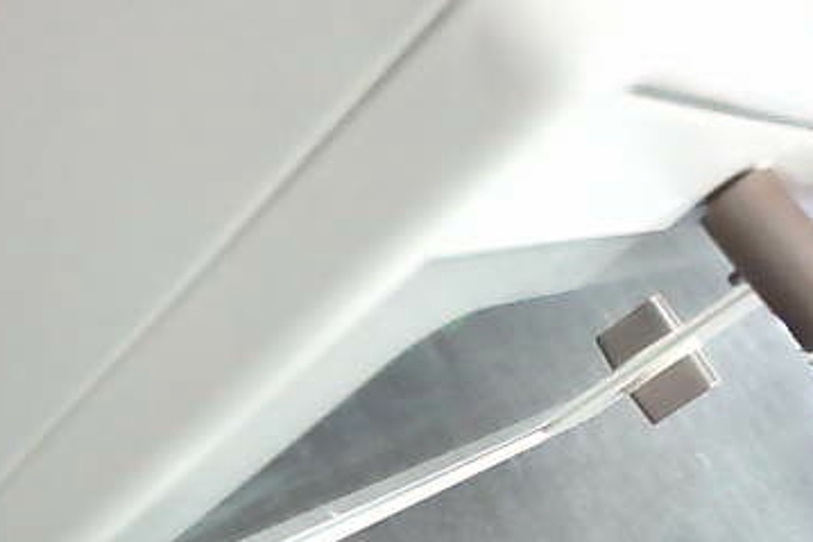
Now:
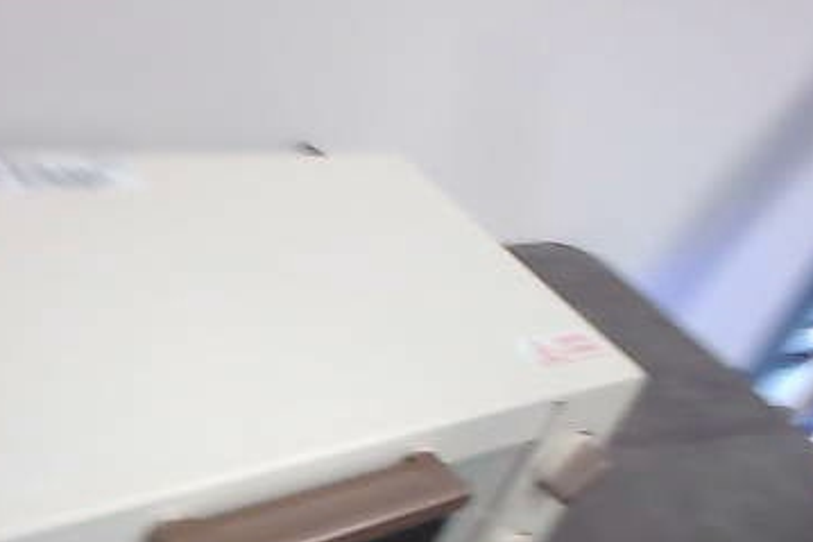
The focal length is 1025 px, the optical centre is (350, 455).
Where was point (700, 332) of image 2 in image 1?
hidden
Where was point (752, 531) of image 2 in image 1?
[727, 381]
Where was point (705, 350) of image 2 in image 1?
hidden
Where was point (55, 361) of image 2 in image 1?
out of view
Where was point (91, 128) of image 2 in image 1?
out of view
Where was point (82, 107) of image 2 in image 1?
out of view
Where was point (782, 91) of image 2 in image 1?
out of view
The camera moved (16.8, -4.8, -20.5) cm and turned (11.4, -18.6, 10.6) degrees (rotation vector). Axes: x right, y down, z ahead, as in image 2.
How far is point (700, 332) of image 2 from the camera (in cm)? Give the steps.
In image 1: hidden, so can't triangulate
Depth ≈ 154.3 cm
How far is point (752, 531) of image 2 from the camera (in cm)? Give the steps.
In image 1: (727, 381)
Lens distortion: small
With the camera's turn undone = (727, 381) rotated by (-11.4, 18.6, -10.6) degrees = (1166, 475)
Disparity in x = 1166 - 752 = 414 px
Pixels from centre = 1166 - 350 = 816 px
Depth = (focal length · move right - pixels from centre · move ahead) / disparity = (1025 · 16.8 - 816 · (-20.5)) / 414 = (17220 - (-16728)) / 414 = 33948 / 414 = 82.0 cm
